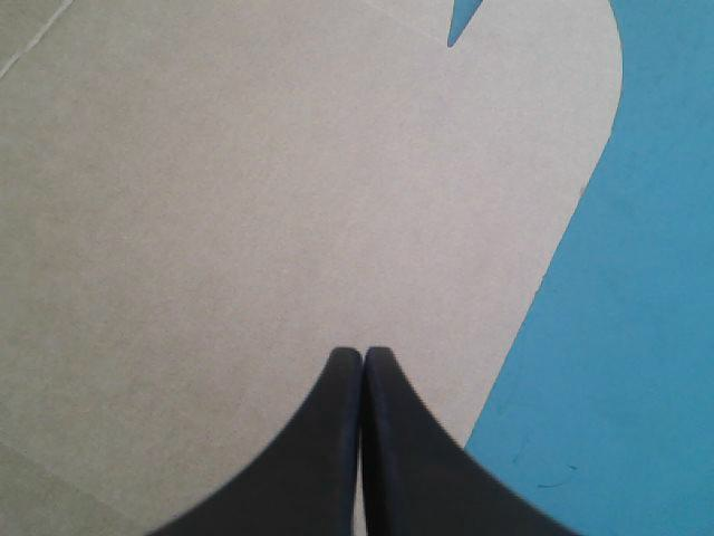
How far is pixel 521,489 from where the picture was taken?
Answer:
258 millimeters.
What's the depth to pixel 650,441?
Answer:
269 millimeters.
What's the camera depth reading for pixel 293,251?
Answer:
270 millimeters.
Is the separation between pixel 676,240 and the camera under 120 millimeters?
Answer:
No.
